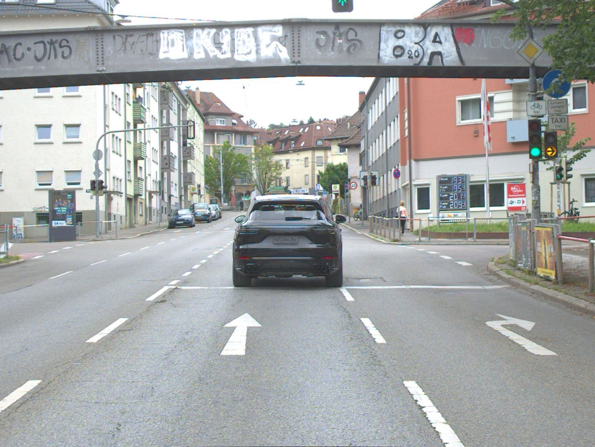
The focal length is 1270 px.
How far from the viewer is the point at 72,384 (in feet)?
35.4

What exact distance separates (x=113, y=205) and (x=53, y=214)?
19.0 ft

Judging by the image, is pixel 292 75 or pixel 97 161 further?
pixel 97 161

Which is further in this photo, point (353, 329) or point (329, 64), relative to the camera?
point (329, 64)

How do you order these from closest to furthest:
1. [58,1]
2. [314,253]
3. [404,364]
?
1. [404,364]
2. [314,253]
3. [58,1]

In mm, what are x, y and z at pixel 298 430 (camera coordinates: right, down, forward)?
(3, 1406, 8732)

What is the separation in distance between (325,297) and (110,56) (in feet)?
46.2

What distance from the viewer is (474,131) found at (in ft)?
206

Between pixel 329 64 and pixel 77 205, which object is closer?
pixel 329 64

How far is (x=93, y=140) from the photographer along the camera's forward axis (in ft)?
240

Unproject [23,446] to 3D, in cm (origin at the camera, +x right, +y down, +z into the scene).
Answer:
(-171, 139, 799)

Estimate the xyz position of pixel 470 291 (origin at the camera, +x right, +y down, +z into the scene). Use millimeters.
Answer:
(3002, 1173, 22139)

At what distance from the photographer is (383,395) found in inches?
403

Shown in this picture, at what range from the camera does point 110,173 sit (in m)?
68.7

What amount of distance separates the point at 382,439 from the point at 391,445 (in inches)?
7.2

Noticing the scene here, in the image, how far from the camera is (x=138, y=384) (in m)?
10.9

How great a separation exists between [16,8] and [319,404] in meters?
66.2

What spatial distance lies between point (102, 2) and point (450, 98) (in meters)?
22.0

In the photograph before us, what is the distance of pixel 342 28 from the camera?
32.5 metres

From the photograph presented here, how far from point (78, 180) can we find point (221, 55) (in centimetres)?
4184

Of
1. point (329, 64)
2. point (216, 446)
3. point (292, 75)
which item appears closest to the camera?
point (216, 446)

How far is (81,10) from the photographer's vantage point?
238ft

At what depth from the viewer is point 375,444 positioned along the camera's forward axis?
8117 mm
